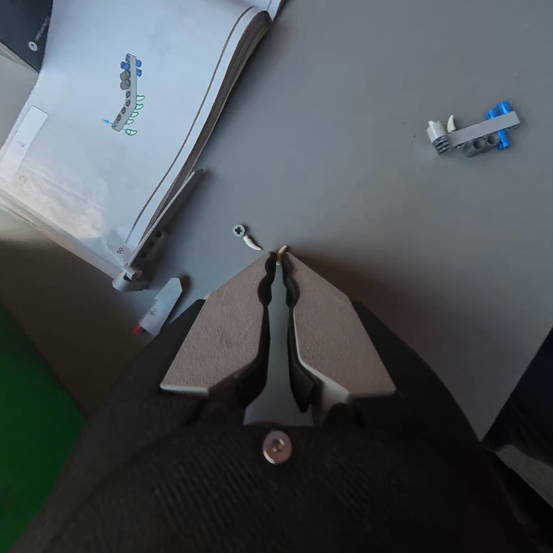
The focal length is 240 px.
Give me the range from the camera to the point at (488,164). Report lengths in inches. Roughly 5.8 in.
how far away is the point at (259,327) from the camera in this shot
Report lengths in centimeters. Roughly 8.3 cm.
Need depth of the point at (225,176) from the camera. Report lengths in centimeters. Roughly 16.1 cm.
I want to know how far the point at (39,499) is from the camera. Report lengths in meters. Roughly 0.112 m.
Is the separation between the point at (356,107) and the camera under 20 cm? Yes.
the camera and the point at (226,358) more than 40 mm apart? Yes.
